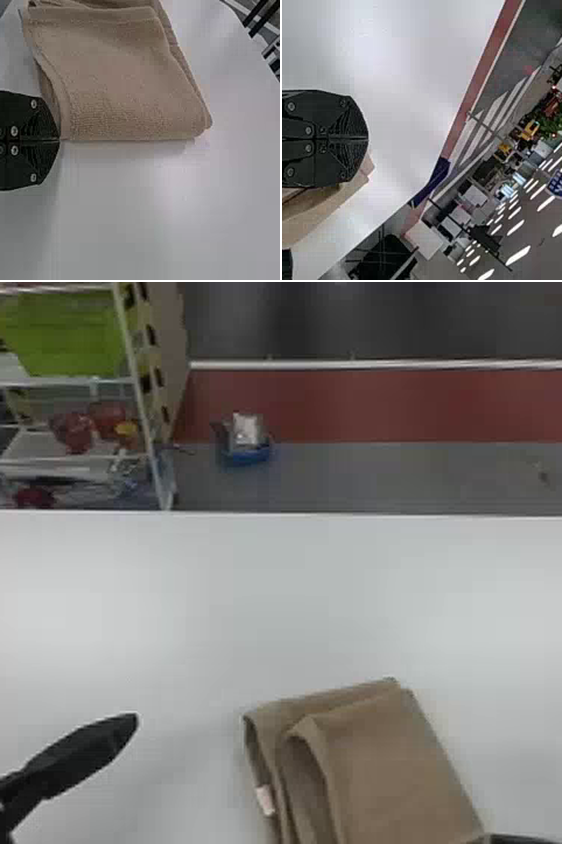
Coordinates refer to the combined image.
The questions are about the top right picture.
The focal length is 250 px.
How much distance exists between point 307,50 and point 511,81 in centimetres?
466.8

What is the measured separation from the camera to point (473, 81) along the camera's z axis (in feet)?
10.62

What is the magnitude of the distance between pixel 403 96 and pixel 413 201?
79.70 inches

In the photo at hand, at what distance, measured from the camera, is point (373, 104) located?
41.2 centimetres

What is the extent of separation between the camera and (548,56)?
18.319 feet

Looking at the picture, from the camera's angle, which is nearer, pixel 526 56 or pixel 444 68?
pixel 444 68

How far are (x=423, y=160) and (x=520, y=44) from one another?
3.39 metres

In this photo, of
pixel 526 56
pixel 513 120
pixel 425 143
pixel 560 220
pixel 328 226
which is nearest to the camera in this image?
pixel 328 226

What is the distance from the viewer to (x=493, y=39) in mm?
2837

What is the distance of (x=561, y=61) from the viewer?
6.87 m

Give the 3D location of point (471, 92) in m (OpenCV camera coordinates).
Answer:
(0.681, -0.645, 3.394)

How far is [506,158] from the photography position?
28.749 feet

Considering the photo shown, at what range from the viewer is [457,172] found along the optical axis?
6293 mm

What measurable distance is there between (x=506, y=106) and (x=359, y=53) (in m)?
5.69

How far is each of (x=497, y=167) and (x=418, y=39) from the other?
9.14 metres

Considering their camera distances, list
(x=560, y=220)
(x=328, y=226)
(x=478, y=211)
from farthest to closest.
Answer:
(x=478, y=211) > (x=560, y=220) > (x=328, y=226)

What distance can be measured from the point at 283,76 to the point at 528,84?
6.40 metres

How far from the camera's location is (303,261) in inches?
24.12

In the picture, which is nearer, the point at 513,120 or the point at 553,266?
the point at 553,266

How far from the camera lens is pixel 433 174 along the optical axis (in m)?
2.42

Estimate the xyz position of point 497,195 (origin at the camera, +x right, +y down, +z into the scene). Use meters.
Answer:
(2.880, 2.119, 9.384)

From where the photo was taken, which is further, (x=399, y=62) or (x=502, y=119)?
(x=502, y=119)

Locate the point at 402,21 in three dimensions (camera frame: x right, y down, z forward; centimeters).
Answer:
(-2.4, -15.5, 33.5)
